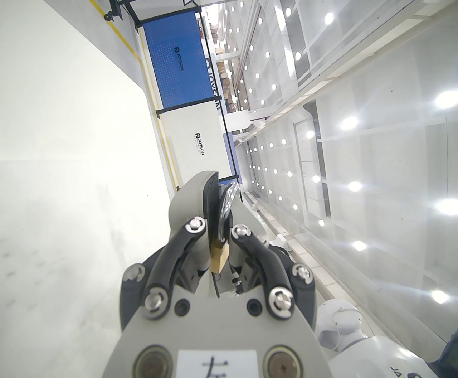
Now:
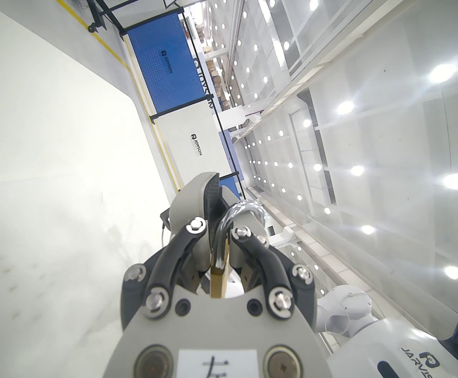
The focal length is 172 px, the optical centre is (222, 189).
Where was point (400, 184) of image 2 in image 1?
[395, 204]
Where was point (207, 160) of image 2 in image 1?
[208, 160]
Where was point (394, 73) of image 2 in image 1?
[401, 95]
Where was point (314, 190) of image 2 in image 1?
[310, 201]
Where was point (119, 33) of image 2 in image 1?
[135, 25]
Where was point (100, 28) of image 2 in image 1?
[116, 17]
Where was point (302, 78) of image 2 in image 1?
[309, 90]
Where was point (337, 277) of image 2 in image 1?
[325, 290]
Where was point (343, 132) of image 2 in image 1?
[345, 147]
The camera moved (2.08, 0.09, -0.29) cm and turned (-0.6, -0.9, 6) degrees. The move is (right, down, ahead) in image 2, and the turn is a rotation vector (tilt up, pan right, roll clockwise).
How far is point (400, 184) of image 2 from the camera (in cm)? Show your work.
In image 1: (395, 204)
Lens distortion: too large to triangulate
Estimated depth ≈ 506.2 cm
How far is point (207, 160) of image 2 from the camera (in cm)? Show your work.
In image 1: (208, 160)
Lens distortion: small
Without the rotation = (208, 160) rotated by (0.6, 0.9, -6) degrees = (208, 160)
Parallax in x = 208 - 207 = 1 px, too small to triangulate
Estimated depth ≈ 312.7 cm
